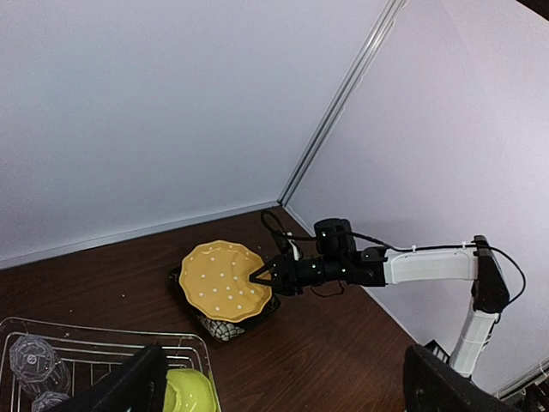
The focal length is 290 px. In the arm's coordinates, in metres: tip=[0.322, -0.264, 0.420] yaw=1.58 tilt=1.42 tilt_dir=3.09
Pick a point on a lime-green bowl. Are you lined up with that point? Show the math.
Lime-green bowl: pixel (190, 394)
Spot straight below the gripper: below the image
Offset right in the image ≈ 0.000 m
Offset up in the image ≈ 0.085 m
Image right, in the arm's axes = (cos(yaw), sin(yaw)) = (cos(1.58), sin(1.58)) = (-0.009, 1.000)
Image up, in the arm's axes = (-sin(yaw), cos(yaw)) = (-1.000, -0.009)
Move = offset right · image right + offset up · image up = 0.000 · (-0.009, 1.000) + 0.085 · (-1.000, -0.009) = (-0.085, -0.001) m
Goal = tip + move = (0.322, -0.264) + (-0.085, -0.001) = (0.237, -0.265) m
Distance to move = √((-0.085)² + (-0.001)²) = 0.085 m
Lined up (within 0.02 m)? 0.085 ≥ 0.02, so no
